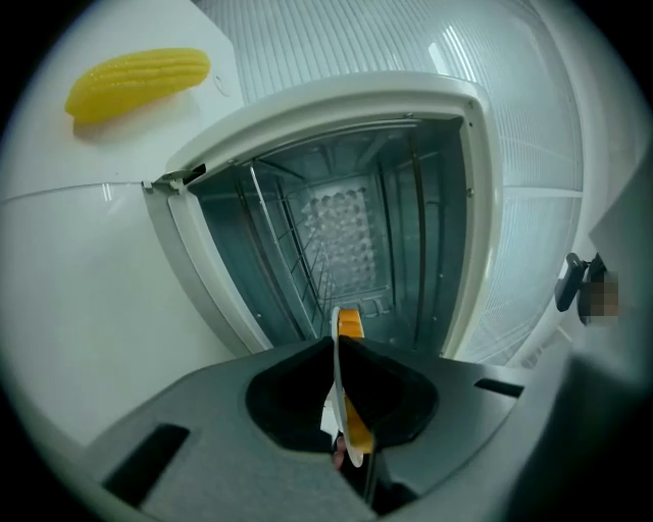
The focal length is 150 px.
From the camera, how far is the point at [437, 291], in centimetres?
Roughly 17 centimetres.
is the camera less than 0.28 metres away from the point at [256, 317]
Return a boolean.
true
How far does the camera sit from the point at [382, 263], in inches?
Looks like 15 inches.
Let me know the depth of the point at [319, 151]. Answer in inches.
5 inches or so.
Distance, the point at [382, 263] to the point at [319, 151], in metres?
The distance is about 0.30 metres.
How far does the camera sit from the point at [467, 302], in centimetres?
12 centimetres, roughly.
